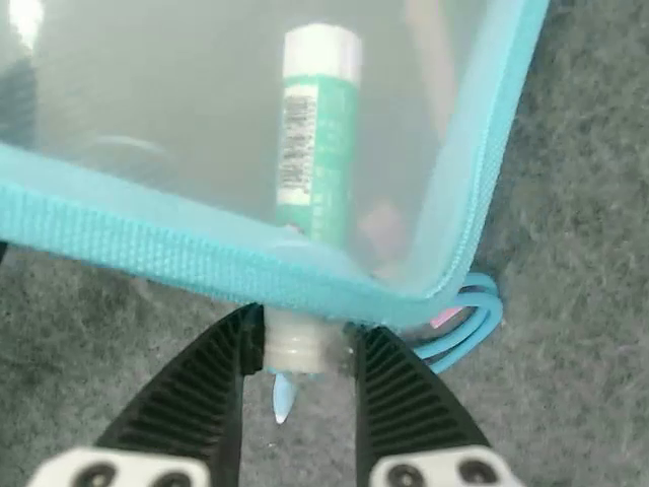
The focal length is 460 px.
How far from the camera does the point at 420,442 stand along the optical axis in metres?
0.09

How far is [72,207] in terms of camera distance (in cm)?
9.8

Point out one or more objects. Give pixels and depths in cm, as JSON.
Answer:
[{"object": "green-and-white glue stick", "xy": [316, 152], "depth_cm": 12.1}]

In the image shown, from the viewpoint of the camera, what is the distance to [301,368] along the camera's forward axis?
11.8 centimetres

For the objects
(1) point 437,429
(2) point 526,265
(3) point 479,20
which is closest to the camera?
(1) point 437,429

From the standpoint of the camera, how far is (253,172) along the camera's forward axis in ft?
0.63

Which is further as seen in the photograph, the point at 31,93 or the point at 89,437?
the point at 89,437

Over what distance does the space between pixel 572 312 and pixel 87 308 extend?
0.729 ft

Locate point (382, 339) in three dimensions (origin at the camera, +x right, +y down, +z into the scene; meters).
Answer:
(0.012, 0.024, 0.115)

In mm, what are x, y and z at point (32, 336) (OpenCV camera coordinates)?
(-140, 43, 213)

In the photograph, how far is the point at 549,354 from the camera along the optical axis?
0.22 metres

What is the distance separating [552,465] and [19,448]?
0.903 feet

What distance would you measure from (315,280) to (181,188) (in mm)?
108

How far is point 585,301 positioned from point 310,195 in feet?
0.51

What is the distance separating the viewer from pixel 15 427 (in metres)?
0.23

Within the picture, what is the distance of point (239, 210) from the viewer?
0.641 ft

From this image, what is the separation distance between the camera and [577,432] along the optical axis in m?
0.23

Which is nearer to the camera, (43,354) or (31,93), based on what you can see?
(31,93)
